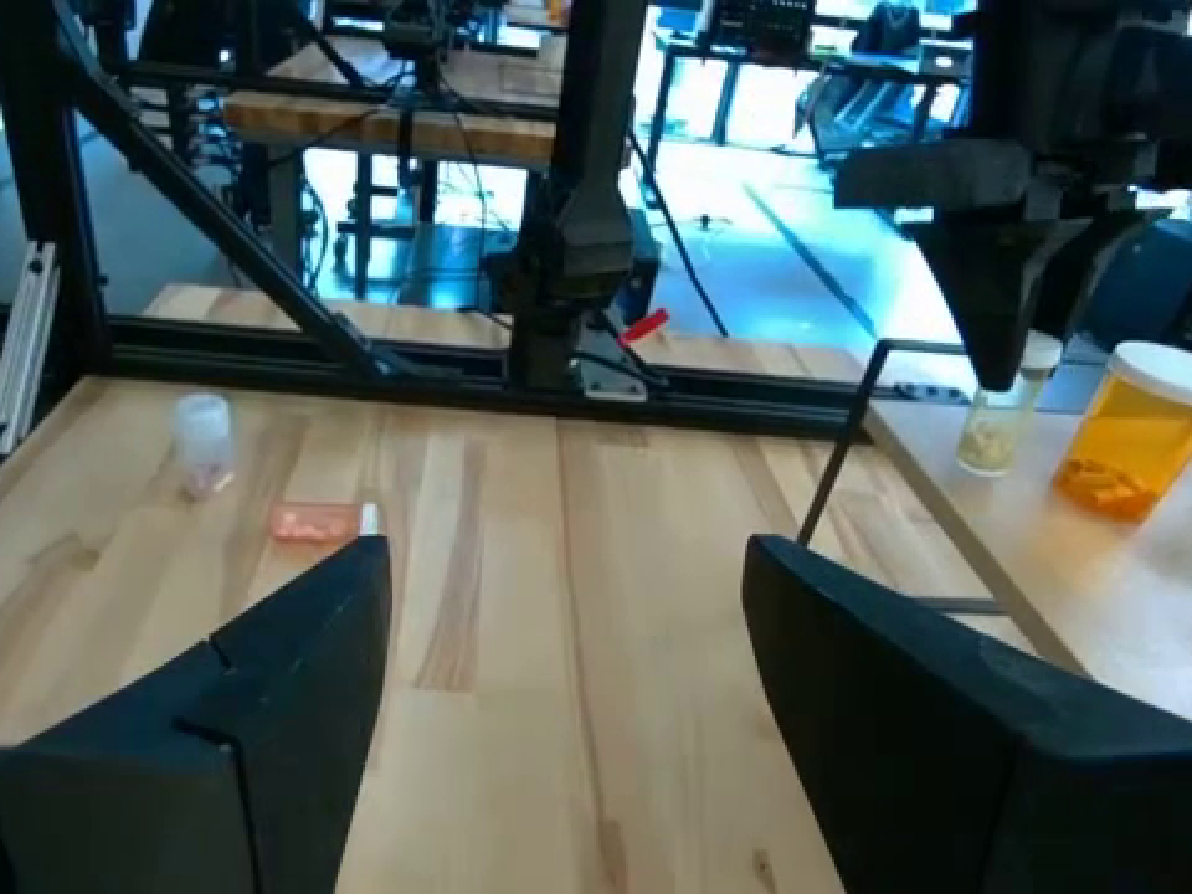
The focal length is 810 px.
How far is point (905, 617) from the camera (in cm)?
7.9
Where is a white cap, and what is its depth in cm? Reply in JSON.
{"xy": [1165, 371], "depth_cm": 31.5}
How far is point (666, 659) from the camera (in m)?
0.444
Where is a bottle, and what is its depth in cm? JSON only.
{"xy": [1004, 408], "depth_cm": 35.0}
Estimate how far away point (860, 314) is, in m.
3.083
